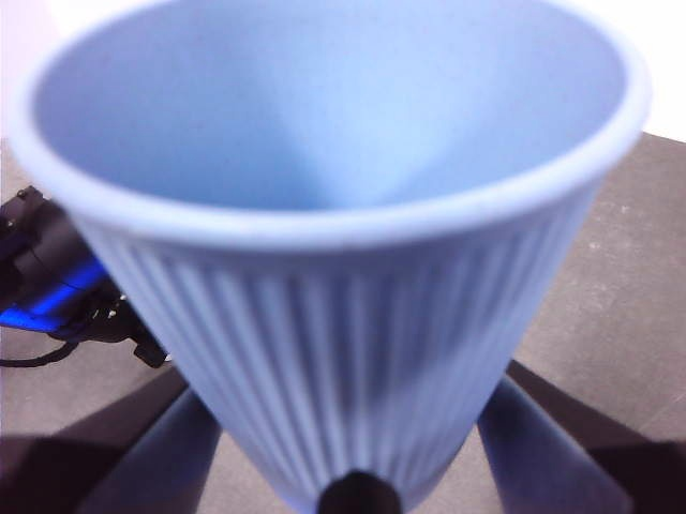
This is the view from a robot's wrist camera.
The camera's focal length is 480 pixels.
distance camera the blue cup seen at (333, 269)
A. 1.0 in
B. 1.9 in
B
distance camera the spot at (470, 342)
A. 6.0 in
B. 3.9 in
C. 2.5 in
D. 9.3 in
C
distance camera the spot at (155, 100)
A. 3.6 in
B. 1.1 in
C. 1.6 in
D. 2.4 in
A
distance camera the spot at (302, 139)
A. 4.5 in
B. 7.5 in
A
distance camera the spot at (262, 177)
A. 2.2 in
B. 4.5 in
B
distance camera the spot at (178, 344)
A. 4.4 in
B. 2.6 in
B
